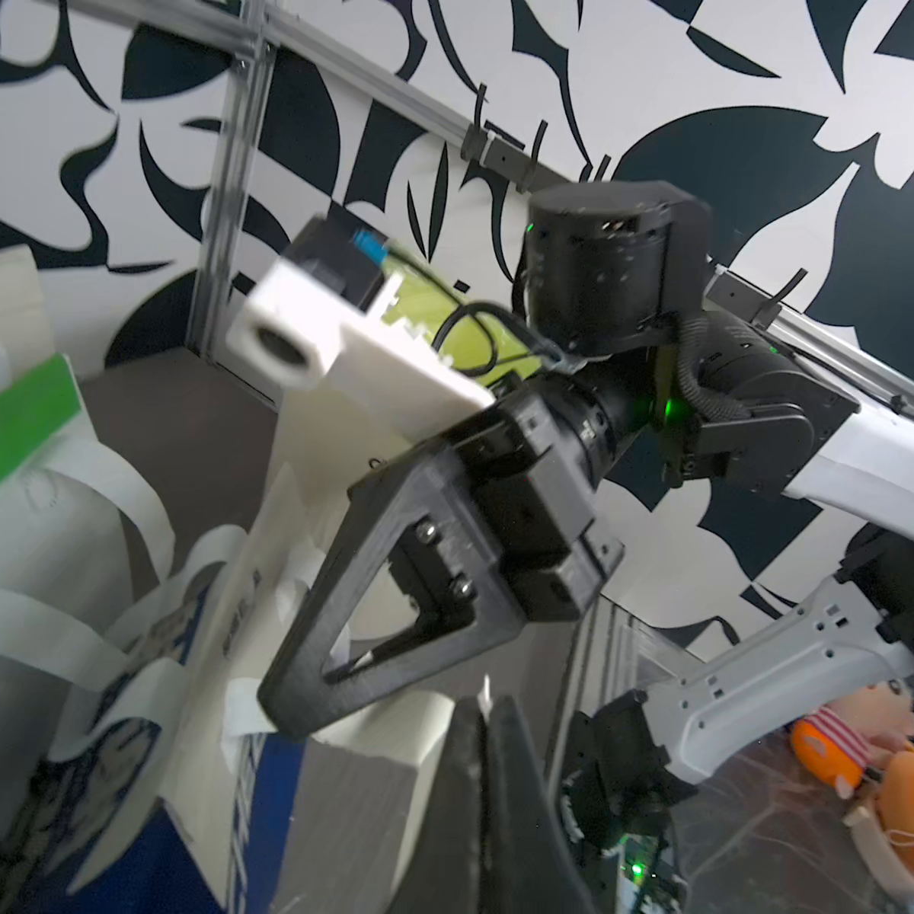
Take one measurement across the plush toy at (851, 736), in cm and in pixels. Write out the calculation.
Real span ≈ 15.6 cm
Edges: (808, 769), (908, 695)
Span in the image = √((908 − 808)² + (769 − 695)²) = 124 px
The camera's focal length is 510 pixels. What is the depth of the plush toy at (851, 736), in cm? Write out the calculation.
Distance = focal length × real span / span in the image = 510 × 15.6 / 124 = 64.2 cm
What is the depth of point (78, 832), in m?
0.243
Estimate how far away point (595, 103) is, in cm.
56.7
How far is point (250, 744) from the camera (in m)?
0.270
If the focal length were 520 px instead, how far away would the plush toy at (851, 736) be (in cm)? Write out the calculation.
Distance = focal length × real span / span in the image = 520 × 15.6 / 124 = 65.4 cm
